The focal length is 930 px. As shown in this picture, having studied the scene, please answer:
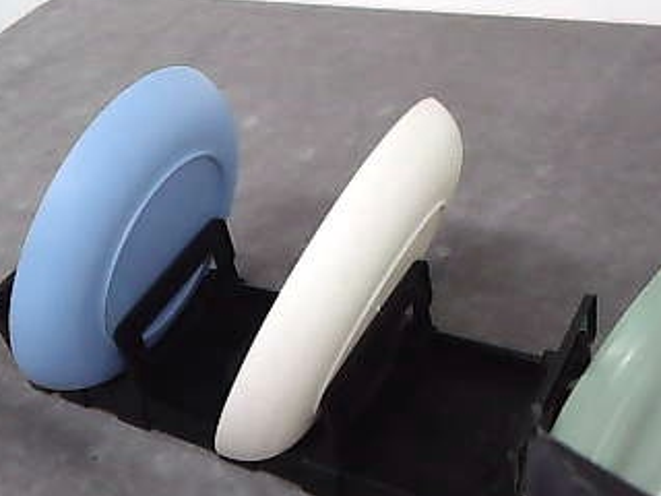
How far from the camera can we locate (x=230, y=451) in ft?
1.321

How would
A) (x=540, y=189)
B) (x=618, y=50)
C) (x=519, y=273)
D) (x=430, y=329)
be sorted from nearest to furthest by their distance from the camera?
1. (x=430, y=329)
2. (x=519, y=273)
3. (x=540, y=189)
4. (x=618, y=50)

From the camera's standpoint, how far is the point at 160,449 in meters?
0.530

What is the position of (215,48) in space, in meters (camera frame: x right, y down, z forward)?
(-0.111, -0.194, 0.902)

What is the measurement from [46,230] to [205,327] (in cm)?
16.8

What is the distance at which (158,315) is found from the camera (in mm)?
531

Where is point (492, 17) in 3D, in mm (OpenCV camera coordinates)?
(140, -200, 833)

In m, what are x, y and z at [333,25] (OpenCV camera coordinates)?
(0.003, -0.210, 0.888)

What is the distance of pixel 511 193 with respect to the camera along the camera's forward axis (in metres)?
0.645

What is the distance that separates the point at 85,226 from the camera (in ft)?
1.448

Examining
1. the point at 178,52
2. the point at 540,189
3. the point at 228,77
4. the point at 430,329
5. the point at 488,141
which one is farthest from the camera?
the point at 178,52

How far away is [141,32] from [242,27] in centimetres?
12.0

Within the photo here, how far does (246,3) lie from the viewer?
0.968 metres

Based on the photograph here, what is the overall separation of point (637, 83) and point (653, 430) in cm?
34.3

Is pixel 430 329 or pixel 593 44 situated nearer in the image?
pixel 430 329

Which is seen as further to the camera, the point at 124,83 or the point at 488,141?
the point at 124,83

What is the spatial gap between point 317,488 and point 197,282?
0.504 ft

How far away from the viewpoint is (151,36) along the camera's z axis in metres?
0.955

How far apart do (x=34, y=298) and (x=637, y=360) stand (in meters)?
0.295

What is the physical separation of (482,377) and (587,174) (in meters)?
0.193

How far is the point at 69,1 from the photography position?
1.081 m

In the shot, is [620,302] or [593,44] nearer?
[620,302]

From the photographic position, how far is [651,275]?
1.850 ft
